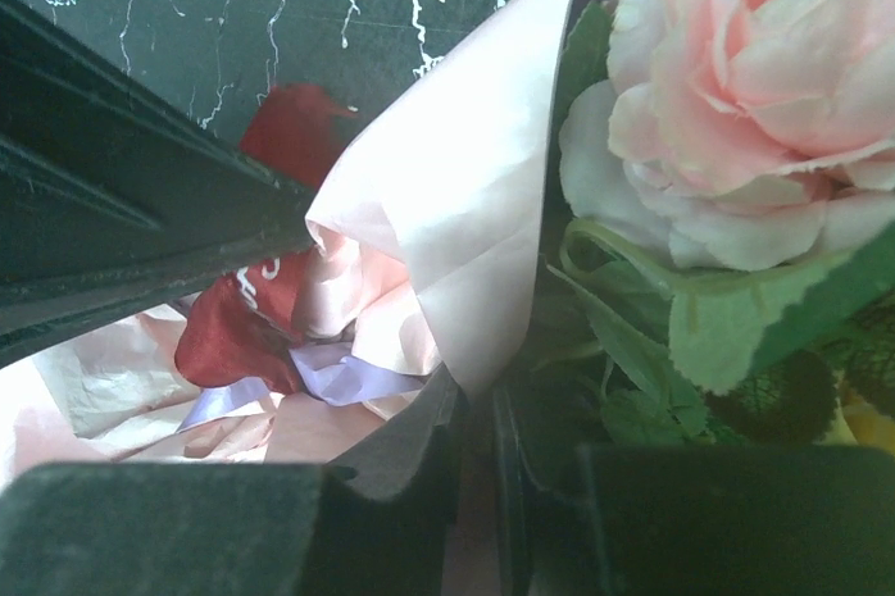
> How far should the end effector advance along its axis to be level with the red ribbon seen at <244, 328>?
0.2 inches.
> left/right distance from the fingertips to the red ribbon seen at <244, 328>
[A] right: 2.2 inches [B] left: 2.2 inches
B
